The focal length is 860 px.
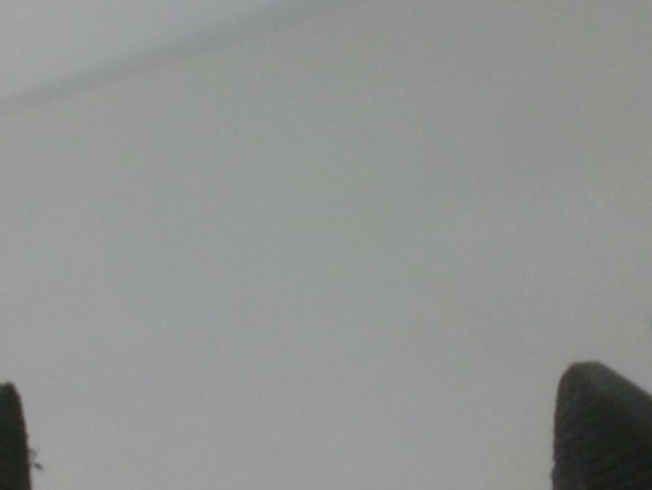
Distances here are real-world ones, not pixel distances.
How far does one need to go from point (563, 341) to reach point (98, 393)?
0.28m

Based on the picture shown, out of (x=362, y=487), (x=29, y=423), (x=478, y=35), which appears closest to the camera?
(x=362, y=487)

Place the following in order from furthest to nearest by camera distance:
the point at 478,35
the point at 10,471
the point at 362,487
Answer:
1. the point at 478,35
2. the point at 362,487
3. the point at 10,471

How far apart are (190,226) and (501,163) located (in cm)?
21.0

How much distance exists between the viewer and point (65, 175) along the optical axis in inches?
24.72

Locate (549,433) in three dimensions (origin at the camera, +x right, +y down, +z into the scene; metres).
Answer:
(0.120, 0.101, 0.477)

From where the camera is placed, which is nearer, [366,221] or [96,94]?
[366,221]

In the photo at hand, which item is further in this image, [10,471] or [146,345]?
[146,345]

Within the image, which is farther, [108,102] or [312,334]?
[108,102]

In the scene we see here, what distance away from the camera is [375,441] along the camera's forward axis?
0.49m

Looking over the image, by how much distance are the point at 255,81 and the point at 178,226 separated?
0.416 feet

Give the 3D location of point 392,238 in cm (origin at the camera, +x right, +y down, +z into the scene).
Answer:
(4.2, -0.4, 55.0)

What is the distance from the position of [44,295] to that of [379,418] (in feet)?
0.81

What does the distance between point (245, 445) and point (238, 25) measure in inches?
12.32

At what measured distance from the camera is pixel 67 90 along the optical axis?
0.66 meters

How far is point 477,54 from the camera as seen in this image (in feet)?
1.98

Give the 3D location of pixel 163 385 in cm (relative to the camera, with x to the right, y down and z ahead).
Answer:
(-10.1, 8.7, 53.5)

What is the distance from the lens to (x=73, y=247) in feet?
1.96

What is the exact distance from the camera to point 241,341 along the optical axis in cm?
53.7

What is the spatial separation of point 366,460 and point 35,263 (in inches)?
10.71

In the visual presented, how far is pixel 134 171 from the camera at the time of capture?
0.62 metres

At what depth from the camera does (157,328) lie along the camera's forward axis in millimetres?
554

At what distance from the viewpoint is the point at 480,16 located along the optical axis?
2.029 ft
